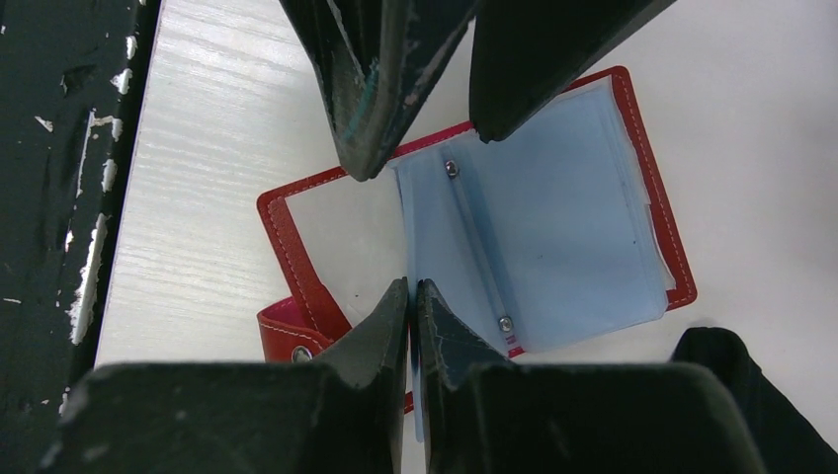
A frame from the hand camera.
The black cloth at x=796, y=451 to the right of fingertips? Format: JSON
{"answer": true}
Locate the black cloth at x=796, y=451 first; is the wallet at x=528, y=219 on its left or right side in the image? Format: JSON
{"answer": "left"}
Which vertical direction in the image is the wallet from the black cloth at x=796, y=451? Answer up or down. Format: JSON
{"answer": "up"}
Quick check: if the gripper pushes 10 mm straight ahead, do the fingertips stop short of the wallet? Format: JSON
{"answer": true}
